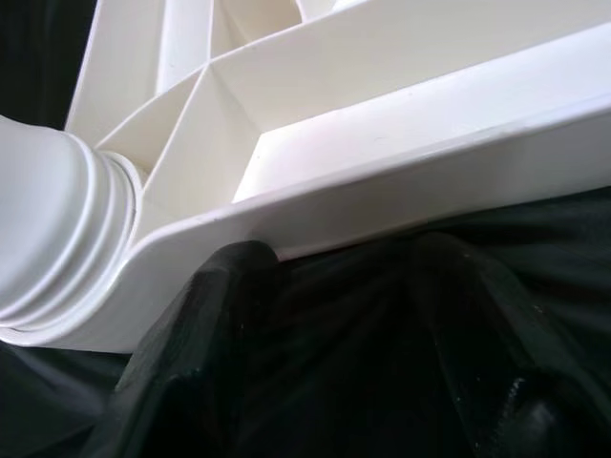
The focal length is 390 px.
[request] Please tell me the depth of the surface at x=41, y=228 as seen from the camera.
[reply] The surface at x=41, y=228 appears at a camera distance of 8.2 centimeters.
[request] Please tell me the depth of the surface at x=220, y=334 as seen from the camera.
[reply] The surface at x=220, y=334 appears at a camera distance of 6.3 centimeters.
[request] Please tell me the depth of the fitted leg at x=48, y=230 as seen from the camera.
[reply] The fitted leg at x=48, y=230 appears at a camera distance of 8.2 centimeters.
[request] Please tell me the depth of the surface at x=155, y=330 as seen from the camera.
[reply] The surface at x=155, y=330 appears at a camera distance of 6.5 centimeters.
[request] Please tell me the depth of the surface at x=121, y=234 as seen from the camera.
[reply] The surface at x=121, y=234 appears at a camera distance of 9.3 centimeters.
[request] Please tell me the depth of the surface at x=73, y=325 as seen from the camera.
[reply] The surface at x=73, y=325 appears at a camera distance of 9.2 centimeters.
